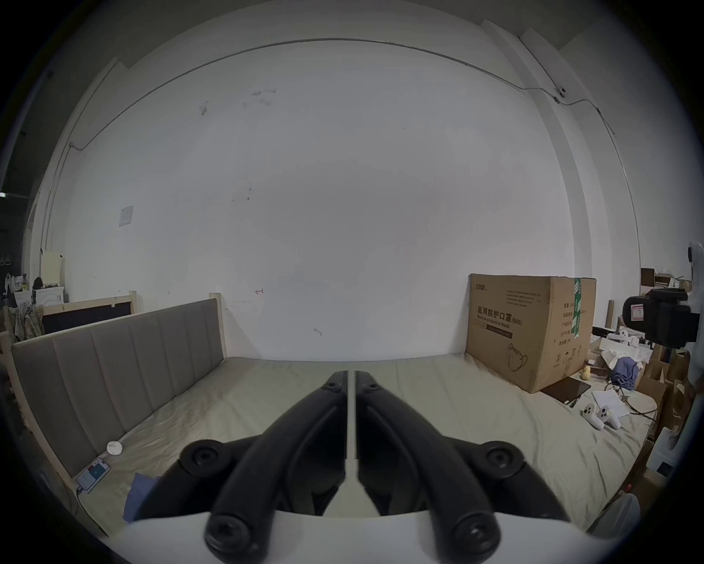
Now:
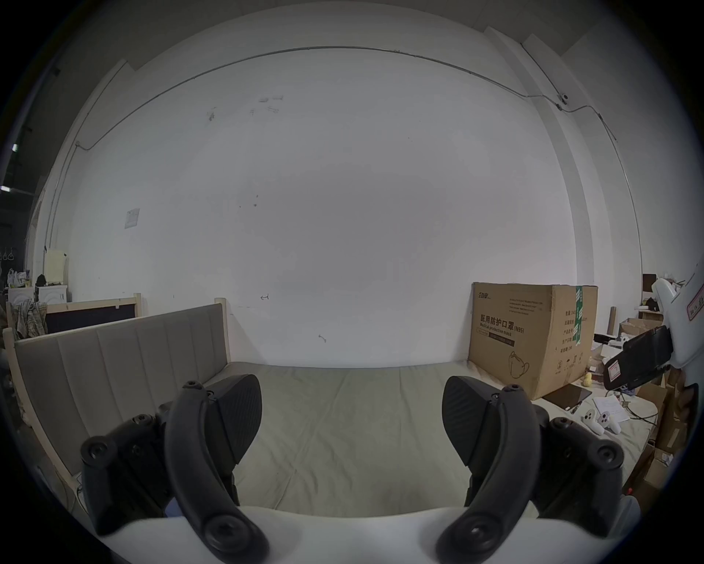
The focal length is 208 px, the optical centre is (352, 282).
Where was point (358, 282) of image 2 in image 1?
[353, 274]
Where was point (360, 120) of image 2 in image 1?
[354, 111]
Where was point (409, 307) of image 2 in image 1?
[405, 299]
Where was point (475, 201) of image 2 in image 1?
[471, 192]
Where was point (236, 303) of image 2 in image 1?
[231, 298]
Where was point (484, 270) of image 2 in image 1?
[481, 263]
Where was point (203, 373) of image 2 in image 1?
[199, 369]
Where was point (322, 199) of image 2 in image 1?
[315, 190]
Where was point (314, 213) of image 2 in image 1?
[307, 205]
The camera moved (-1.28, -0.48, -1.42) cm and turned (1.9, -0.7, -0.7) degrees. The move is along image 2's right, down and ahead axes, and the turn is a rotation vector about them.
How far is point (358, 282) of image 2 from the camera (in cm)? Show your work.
In image 1: (353, 274)
Lens distortion: small
Without the rotation = (353, 274) rotated by (-1.9, 0.7, 0.7) degrees = (356, 281)
Parallax in x = 356 - 358 = -2 px, too small to triangulate
Depth ≈ 113.7 cm
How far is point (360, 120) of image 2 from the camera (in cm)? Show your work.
In image 1: (354, 111)
Lens distortion: too large to triangulate
Depth ≈ 112.4 cm
